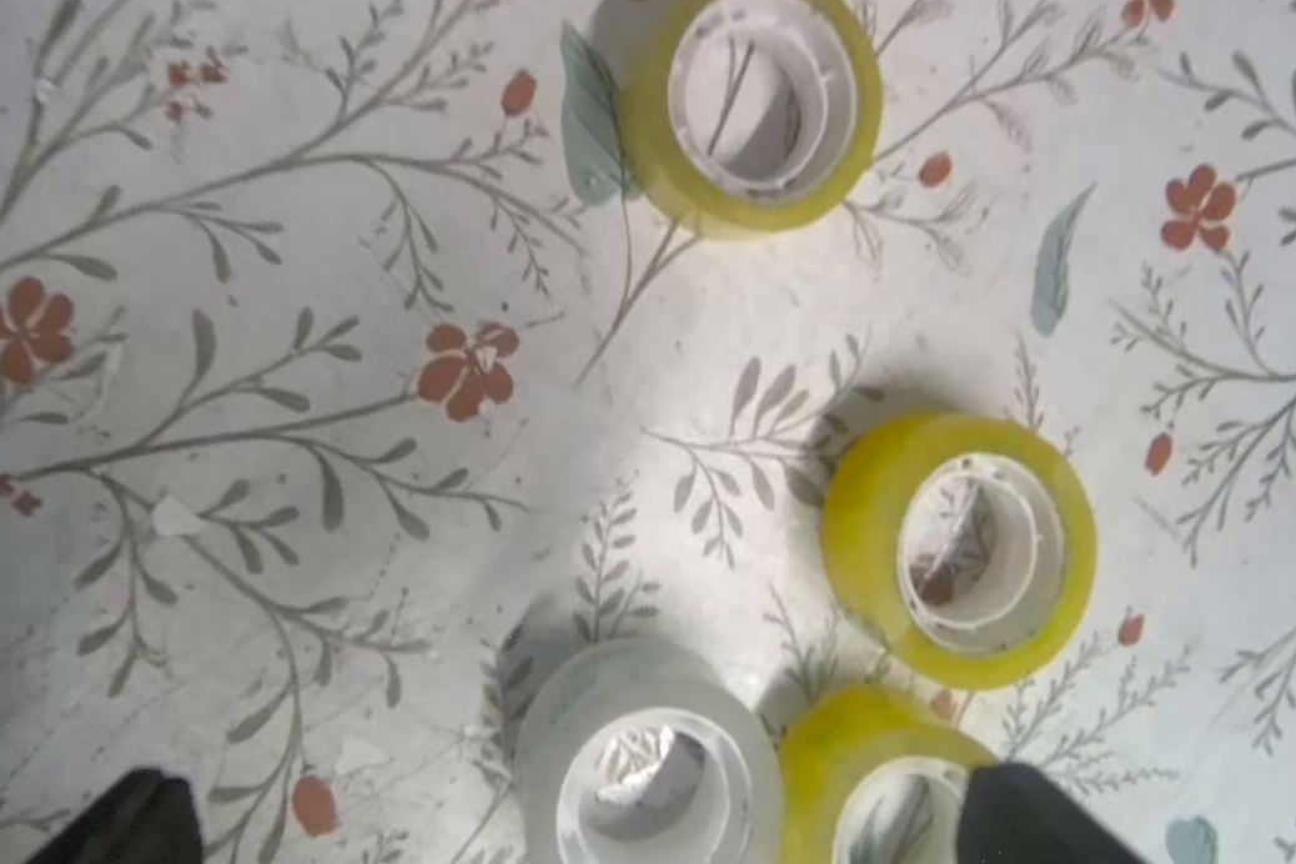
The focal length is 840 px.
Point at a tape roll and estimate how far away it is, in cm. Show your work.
Position in the image: (764, 19)
Edges: (656, 33), (857, 181)
Span in the image = √((857 − 656)² + (181 − 33)²) = 250 px
Real span ≈ 4.4 cm
Depth = focal length × real span ÷ span in the image = 840 × 4.4 ÷ 250 = 14.8 cm
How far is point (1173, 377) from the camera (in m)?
0.185
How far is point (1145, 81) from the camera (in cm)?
18.3
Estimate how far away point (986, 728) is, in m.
0.179
